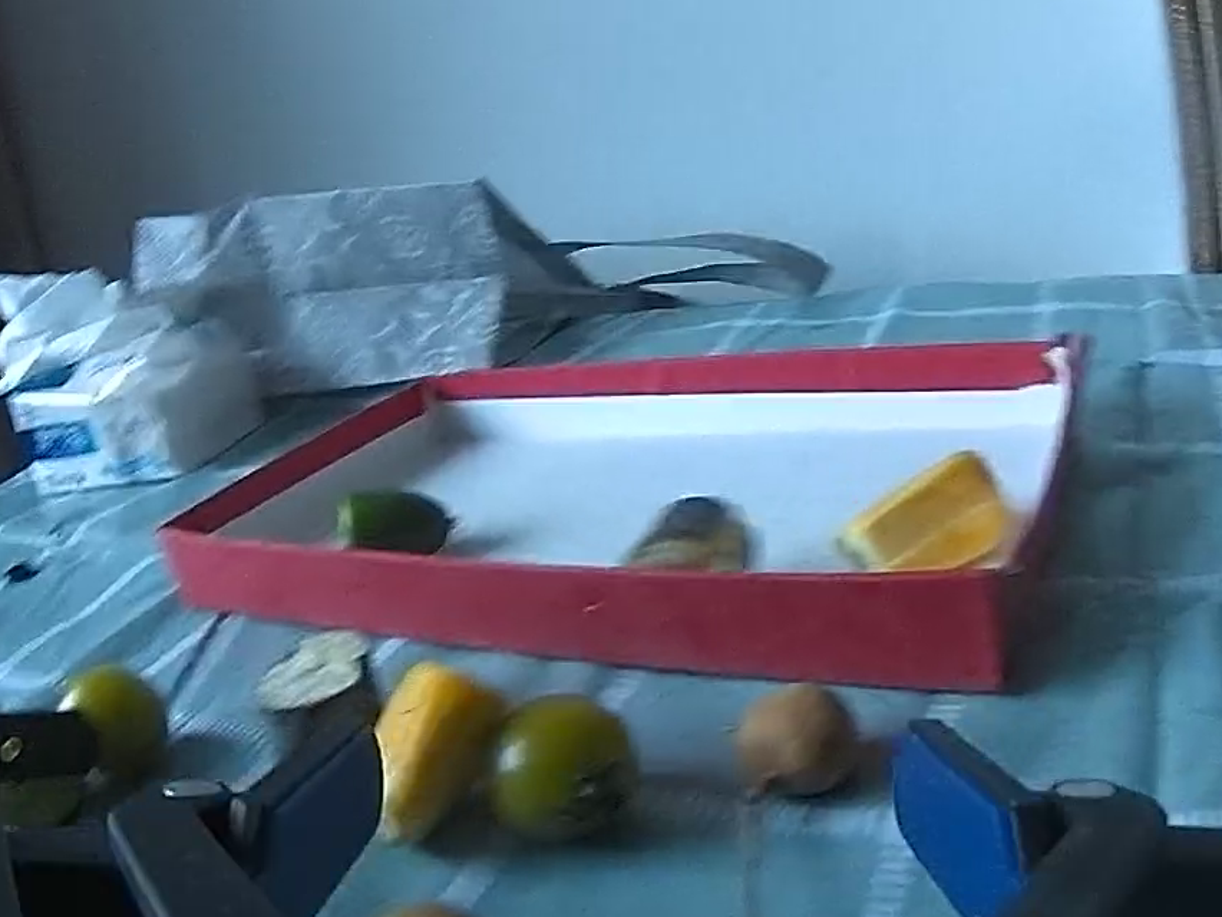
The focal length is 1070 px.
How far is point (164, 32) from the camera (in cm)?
99.8
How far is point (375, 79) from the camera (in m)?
0.930
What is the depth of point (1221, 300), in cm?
53.6
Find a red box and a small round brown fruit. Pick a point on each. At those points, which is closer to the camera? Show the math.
Red box: at (805, 627), depth ≈ 26.7 cm
Small round brown fruit: at (798, 738), depth ≈ 22.9 cm
Compare the depths: 22.9 < 26.7
Answer: small round brown fruit
